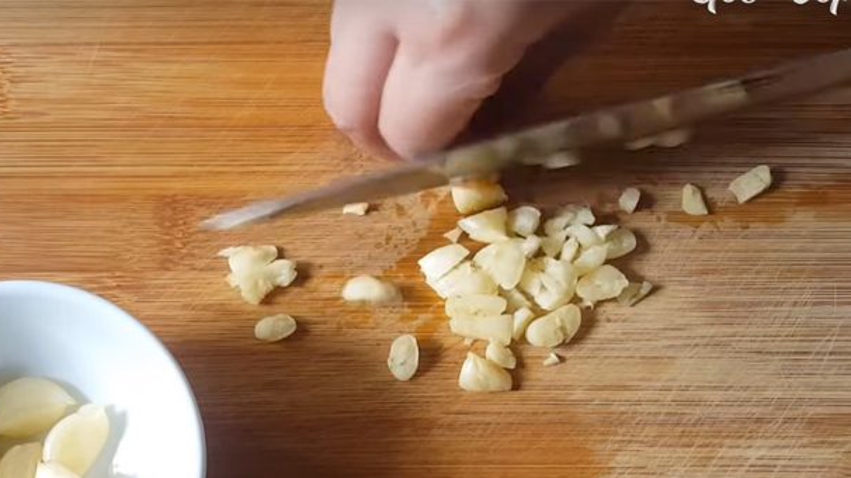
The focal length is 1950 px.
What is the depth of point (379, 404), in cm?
51.4
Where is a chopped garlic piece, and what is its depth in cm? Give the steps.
Location: (483, 328)
Edges: (450, 324), (511, 331)
Span in the image = √((511 - 450)² + (331 - 324)²) = 61 px
Physical span ≈ 1.7 cm
Distance from the camera = focal length × physical span / span in the image = 1950 × 1.7 / 61 = 54.3 cm
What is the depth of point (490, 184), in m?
0.529
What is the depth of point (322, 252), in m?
0.527
